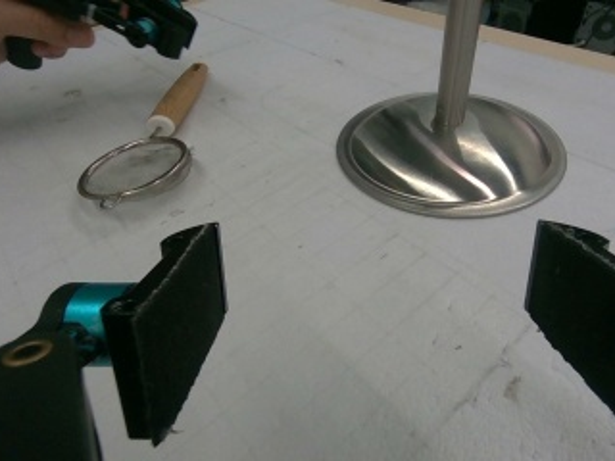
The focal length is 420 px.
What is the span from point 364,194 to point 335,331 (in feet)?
0.312

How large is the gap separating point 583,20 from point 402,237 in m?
1.682

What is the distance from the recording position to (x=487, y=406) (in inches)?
5.91

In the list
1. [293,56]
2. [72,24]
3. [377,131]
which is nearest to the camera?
[377,131]

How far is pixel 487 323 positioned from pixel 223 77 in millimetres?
329

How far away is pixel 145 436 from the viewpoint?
0.234 feet

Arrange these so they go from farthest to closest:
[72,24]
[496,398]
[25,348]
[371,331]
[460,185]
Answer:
1. [72,24]
2. [460,185]
3. [371,331]
4. [496,398]
5. [25,348]

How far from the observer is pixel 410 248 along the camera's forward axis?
21.2 cm

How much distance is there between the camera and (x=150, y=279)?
3.13 inches

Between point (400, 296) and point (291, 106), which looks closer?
point (400, 296)

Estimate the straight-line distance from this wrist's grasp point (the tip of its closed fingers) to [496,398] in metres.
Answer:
0.088

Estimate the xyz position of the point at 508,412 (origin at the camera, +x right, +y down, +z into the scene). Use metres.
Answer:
(0.073, 0.066, 0.148)

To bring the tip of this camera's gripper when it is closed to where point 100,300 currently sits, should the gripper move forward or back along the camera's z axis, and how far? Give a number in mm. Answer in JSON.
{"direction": "back", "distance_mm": 33}

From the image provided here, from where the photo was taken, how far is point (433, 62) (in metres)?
0.376

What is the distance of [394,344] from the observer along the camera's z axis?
174 mm

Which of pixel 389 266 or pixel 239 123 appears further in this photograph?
pixel 239 123

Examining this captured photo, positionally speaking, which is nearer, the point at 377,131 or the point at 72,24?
the point at 377,131

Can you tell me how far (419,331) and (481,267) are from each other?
48 mm

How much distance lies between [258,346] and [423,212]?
0.376 feet

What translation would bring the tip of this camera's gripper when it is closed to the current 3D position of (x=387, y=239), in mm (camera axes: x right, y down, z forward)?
(27, -2, 107)

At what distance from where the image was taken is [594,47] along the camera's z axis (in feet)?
4.678

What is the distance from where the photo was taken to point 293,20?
0.506 m

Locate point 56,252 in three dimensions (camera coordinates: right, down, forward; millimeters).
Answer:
(-141, 12, 243)

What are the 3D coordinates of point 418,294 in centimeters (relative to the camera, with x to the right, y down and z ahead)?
(5.1, 3.0, 19.1)

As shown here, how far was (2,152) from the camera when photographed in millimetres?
338

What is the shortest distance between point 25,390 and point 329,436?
0.118 metres

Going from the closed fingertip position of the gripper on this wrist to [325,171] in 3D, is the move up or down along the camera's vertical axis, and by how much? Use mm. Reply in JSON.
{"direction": "up", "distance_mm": 44}
